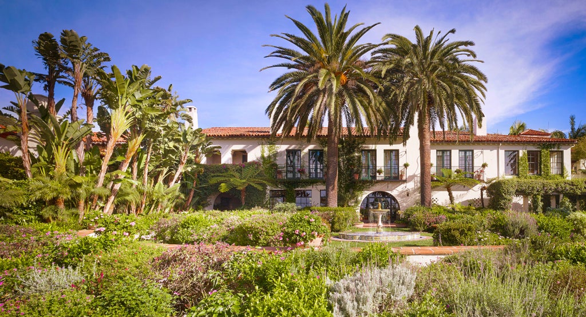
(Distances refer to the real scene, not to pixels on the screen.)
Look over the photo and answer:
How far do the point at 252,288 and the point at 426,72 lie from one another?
54.1ft

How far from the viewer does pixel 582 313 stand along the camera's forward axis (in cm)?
379

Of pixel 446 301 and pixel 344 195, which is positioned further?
pixel 344 195

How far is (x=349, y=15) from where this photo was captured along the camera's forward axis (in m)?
15.8

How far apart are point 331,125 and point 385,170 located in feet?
25.2

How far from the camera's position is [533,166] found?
76.6 ft

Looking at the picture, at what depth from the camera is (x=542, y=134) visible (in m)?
28.1

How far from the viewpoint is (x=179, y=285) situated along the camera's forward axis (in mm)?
5129

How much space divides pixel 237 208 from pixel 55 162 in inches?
436

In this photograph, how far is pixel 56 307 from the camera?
399cm

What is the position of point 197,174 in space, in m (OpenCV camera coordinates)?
(-5.75, 0.94, 20.38)

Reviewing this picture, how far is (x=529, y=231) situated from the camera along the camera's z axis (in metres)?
9.55

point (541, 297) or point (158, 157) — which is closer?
point (541, 297)

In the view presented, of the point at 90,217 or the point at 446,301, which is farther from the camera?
the point at 90,217

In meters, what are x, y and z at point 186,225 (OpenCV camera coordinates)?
(-3.20, 2.02, 10.19)

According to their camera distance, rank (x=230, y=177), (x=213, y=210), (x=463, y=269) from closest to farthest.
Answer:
(x=463, y=269) < (x=213, y=210) < (x=230, y=177)

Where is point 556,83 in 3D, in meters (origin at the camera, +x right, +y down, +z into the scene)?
(12.78, -3.62, 16.47)

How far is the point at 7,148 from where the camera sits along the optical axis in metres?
15.6

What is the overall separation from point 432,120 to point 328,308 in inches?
718

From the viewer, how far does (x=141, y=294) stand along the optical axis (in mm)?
4215

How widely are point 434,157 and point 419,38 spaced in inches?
343

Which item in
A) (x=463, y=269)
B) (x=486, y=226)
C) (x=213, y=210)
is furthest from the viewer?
(x=213, y=210)

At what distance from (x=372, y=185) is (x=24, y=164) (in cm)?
1854
